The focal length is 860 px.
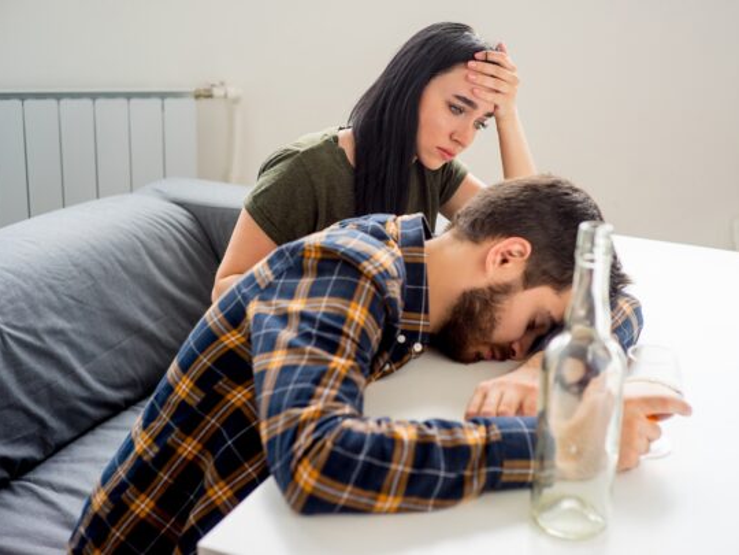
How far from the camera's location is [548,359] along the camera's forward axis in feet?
2.44

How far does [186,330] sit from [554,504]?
4.67ft

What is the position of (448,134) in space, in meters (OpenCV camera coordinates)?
(0.15, -0.27, 1.59)

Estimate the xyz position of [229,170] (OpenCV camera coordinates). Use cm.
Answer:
(-50, -38, 305)

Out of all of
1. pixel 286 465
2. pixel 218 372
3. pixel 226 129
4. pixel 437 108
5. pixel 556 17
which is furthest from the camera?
pixel 226 129

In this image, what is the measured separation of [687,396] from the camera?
1.04 meters

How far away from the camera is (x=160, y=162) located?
2.98m

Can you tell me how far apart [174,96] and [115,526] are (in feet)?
7.12

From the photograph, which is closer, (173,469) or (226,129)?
(173,469)

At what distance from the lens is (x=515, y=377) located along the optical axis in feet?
3.27

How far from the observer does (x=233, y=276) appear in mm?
1523

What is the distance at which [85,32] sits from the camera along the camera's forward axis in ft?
10.1

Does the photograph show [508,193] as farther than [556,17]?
No

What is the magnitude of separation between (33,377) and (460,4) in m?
1.70

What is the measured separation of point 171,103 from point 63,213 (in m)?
1.00

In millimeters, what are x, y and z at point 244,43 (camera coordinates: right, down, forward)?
(-430, -803, 2933)

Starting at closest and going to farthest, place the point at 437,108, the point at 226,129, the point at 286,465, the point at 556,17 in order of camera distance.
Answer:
the point at 286,465
the point at 437,108
the point at 556,17
the point at 226,129

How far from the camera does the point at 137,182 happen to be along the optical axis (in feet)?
9.96

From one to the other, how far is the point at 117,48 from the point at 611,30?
5.61ft

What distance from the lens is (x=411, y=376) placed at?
1.03m

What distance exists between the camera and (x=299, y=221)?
1.57m

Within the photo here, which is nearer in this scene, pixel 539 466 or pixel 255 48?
pixel 539 466

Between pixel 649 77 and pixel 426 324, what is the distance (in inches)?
70.4
